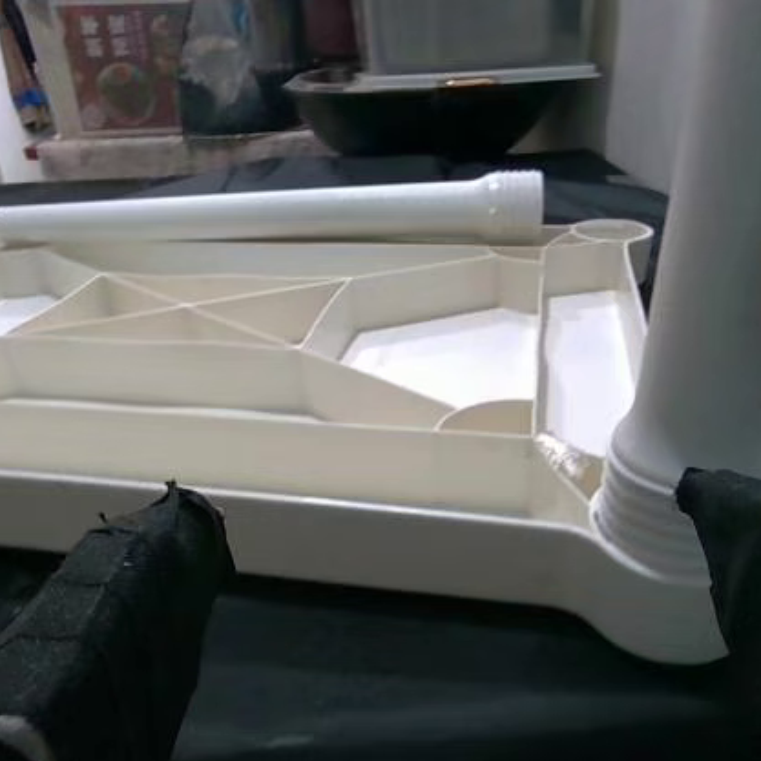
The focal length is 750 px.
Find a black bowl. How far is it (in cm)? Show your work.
Position in the image: (351, 114)
Edges: (298, 109), (535, 122)
Size in the image = √((535 - 298)² + (122 - 109)²) = 237 px
Real size ≈ 29.8 cm
Distance = focal length · real size / size in the image = 750 · 29.8 / 237 = 94.3 cm
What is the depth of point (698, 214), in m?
0.169
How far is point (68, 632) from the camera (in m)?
0.066
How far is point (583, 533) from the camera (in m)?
0.218
